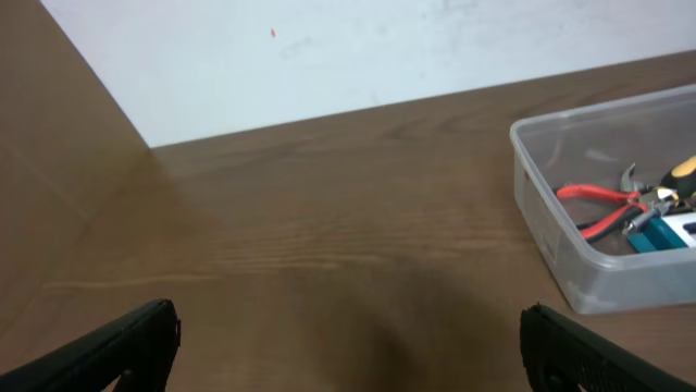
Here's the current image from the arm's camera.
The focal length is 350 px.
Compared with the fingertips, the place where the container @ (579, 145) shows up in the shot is higher.
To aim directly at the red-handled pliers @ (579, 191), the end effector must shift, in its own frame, down.
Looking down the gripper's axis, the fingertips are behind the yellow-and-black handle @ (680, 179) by 24 cm.
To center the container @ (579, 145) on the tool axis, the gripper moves 25 cm right and 5 cm down.
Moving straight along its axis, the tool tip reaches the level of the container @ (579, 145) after 30 cm.
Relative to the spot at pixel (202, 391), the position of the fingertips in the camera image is higher.
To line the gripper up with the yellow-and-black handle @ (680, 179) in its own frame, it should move 32 cm right and 6 cm down.
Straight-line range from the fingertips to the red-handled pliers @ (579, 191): 39 cm.
